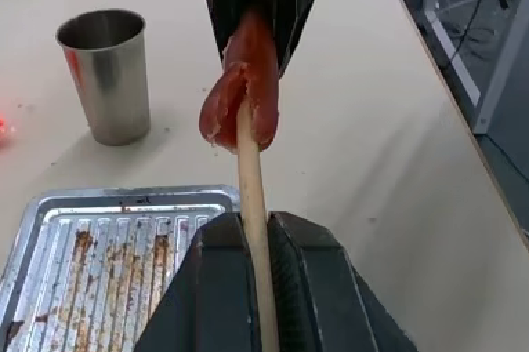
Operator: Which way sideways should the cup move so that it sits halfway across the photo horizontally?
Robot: right
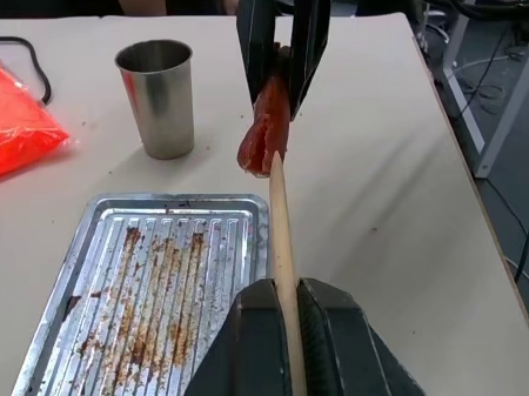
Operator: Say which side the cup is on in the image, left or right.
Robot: left
